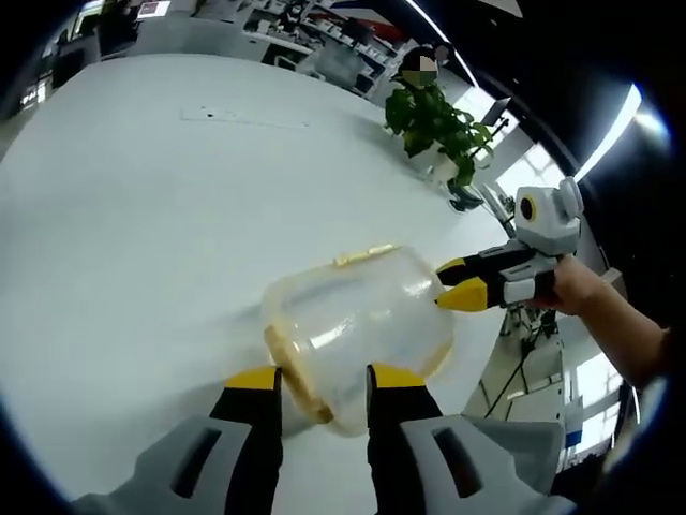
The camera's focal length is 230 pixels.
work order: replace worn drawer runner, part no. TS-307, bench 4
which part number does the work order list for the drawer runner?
the part number listed is TS-307.
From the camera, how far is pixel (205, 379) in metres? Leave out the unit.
0.131
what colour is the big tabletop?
white
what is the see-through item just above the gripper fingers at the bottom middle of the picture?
a clear plastic container
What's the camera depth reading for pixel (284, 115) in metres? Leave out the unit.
0.409
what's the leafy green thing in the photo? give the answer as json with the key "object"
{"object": "potted plant"}
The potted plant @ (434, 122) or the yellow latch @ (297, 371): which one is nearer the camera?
yellow latch
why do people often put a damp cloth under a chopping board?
it stops the board from sliding around while they're cutting.
